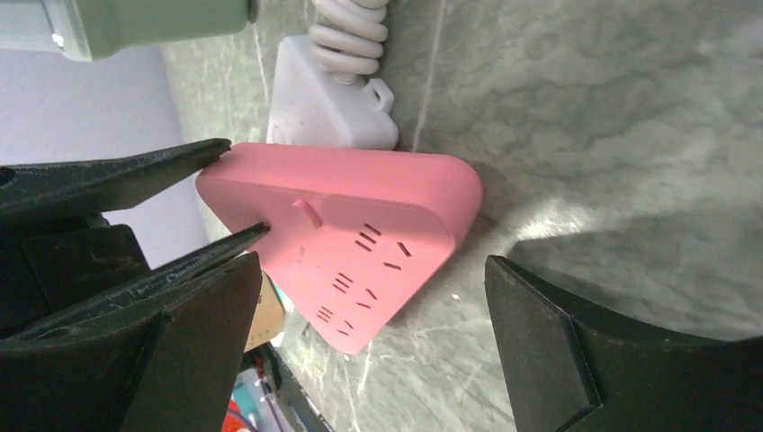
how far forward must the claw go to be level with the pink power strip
0.7 centimeters
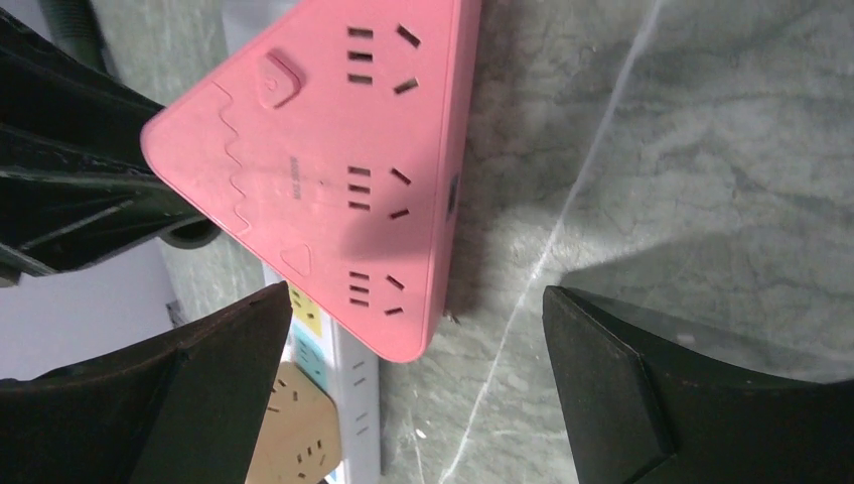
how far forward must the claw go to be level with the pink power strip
3.5 centimeters
